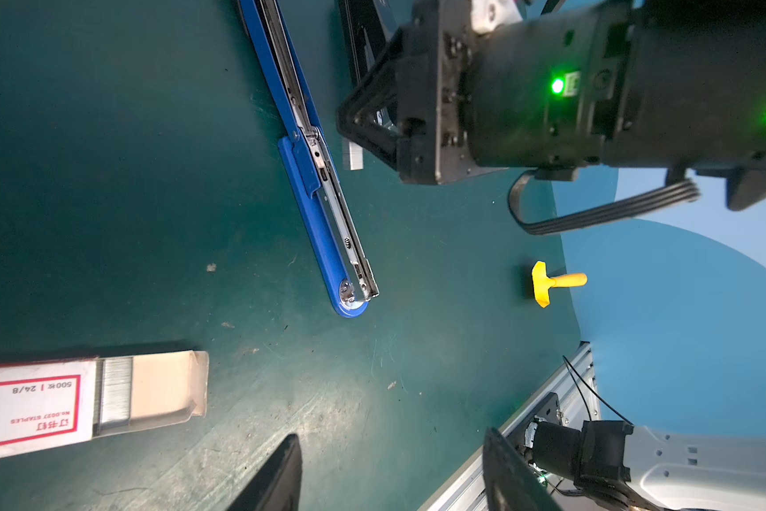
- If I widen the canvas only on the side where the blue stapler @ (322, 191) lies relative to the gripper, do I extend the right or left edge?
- left
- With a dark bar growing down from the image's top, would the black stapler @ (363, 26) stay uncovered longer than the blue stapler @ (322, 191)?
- no
